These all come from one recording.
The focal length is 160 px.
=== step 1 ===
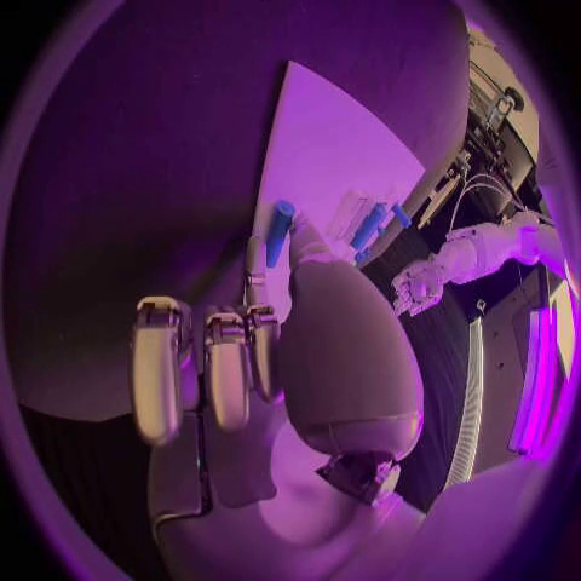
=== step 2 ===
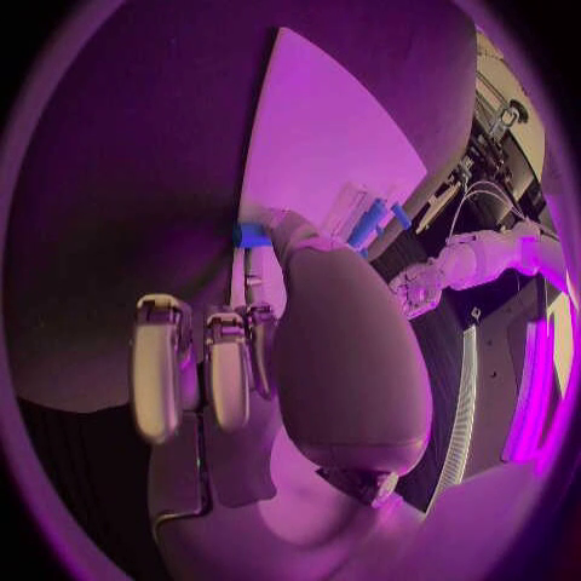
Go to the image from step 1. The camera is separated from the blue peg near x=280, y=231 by 12.3cm.
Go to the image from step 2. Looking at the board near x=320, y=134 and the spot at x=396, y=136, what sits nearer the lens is the board near x=320, y=134.
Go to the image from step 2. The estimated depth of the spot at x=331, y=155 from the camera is 11.2cm.
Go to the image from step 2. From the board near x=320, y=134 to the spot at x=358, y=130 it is 4.1cm.
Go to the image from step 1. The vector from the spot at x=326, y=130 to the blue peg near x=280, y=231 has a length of 7.0cm.
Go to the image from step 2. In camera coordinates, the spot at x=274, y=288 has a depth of 23.5cm.
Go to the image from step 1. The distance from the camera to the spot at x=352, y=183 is 15.5cm.
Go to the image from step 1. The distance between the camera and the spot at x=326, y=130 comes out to 9.3cm.
